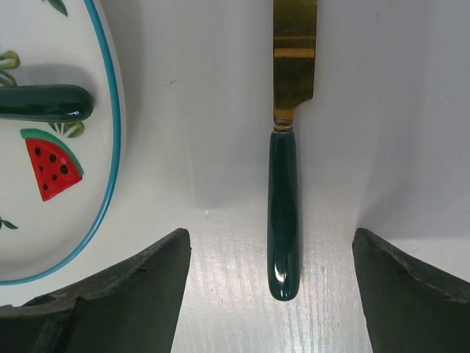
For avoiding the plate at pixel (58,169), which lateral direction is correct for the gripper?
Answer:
Right.
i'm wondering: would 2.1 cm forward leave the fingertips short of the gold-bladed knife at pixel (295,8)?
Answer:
Yes.
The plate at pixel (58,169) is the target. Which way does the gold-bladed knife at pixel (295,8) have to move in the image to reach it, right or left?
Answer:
Left.
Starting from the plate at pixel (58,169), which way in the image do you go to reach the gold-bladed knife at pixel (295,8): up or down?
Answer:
Up.
